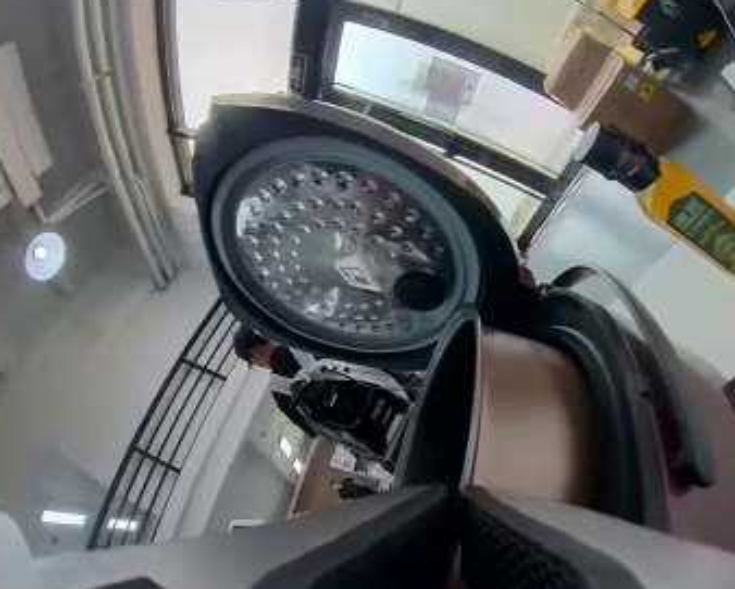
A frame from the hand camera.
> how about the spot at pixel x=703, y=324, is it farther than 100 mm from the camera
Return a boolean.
True
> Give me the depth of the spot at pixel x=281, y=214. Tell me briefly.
The distance between the lens and the spot at pixel x=281, y=214 is 270 mm.
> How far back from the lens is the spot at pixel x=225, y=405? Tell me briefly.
The camera is separated from the spot at pixel x=225, y=405 by 4024 mm.
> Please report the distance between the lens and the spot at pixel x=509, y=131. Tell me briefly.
Seen from the camera, the spot at pixel x=509, y=131 lies at a depth of 2512 mm.
